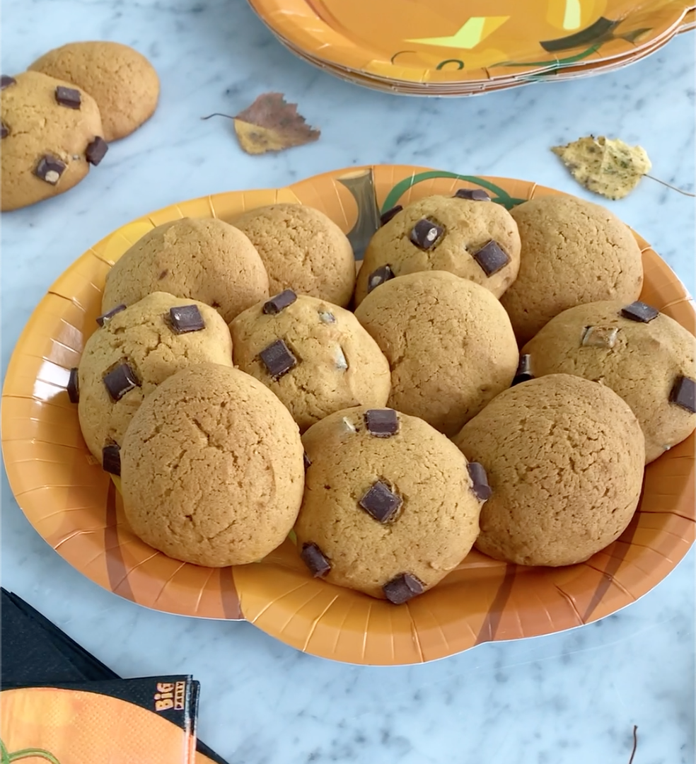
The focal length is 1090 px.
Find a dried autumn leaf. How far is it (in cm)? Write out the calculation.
Position in the image: (605, 164)
Edges: (551, 150), (645, 174)
Size in pixels = sqrt((645 - 551)^2 + (174 - 150)^2) = 97 px
Real size: about 4.4 cm
Distance = focal length * real size / size in pixels = 1090 * 4.4 / 97 = 49.4 cm
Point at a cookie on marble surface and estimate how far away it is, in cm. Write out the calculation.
Position in the image: (211, 467)
Edges: (207, 363), (216, 566)
Size in pixels = sqrt((216 - 207)^2 + (566 - 363)^2) = 203 px
Real size: about 6.4 cm
Distance = focal length * real size / size in pixels = 1090 * 6.4 / 203 = 34.4 cm
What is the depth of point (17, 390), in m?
0.382
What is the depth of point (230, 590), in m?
0.349
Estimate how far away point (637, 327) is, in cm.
37.7
